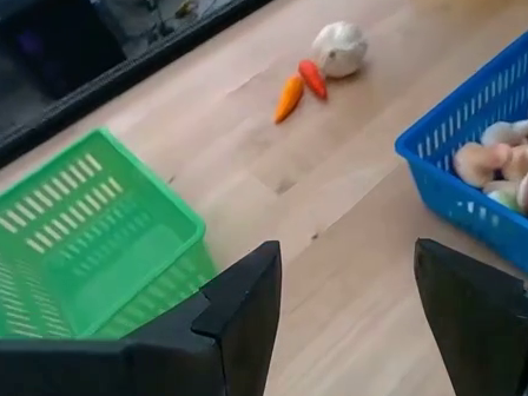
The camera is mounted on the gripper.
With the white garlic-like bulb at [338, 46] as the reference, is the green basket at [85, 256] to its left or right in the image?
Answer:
left
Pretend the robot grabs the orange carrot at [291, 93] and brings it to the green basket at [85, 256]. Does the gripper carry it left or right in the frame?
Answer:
left
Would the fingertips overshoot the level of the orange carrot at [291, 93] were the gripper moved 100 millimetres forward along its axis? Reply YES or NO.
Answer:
NO
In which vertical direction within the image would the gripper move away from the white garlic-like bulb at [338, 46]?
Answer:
down
